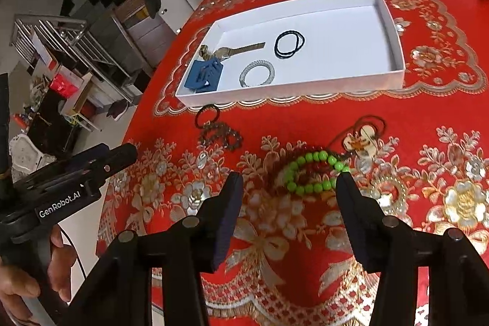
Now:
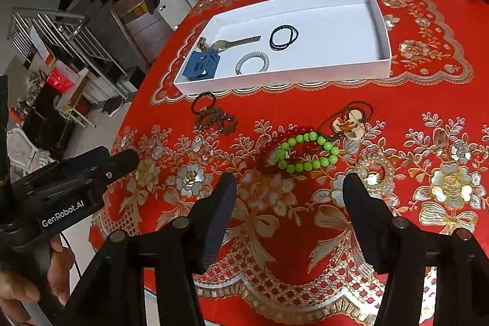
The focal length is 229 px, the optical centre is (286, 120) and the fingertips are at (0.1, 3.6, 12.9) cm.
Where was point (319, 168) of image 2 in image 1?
[330, 189]
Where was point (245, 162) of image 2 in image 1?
[253, 181]
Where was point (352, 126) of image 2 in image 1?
[364, 144]
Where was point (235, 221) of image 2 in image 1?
[243, 243]
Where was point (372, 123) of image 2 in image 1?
[385, 139]
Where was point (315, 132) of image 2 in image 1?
[325, 150]
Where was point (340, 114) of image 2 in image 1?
[351, 129]
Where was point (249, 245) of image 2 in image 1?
[258, 268]
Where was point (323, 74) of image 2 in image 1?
[332, 85]
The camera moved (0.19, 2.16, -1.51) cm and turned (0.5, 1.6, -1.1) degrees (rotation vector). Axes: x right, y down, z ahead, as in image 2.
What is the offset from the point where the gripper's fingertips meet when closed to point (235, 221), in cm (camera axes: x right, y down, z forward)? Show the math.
Same point in image 1: (243, 243)
Lens distortion: too large to triangulate
Depth by eye: about 22.8 cm
Right of the camera: about -5.6 cm
Down from the camera: about 11.1 cm
Offset = (right, down, depth) - fingertips = (-5.6, 11.1, 22.8) - (0.1, 3.6, 12.9) = (-5.7, 7.5, 9.9) cm
Between the fingers? no
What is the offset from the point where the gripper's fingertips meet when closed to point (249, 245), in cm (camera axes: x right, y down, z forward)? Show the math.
Same point in image 1: (258, 268)
Lens distortion: too large to triangulate
Depth by eye: about 20.9 cm
Right of the camera: about -3.8 cm
Down from the camera: about 13.0 cm
Offset = (right, down, depth) - fingertips = (-3.8, 13.0, 20.9) - (0.1, 3.6, 12.9) = (-3.9, 9.4, 8.0) cm
Between the fingers? no
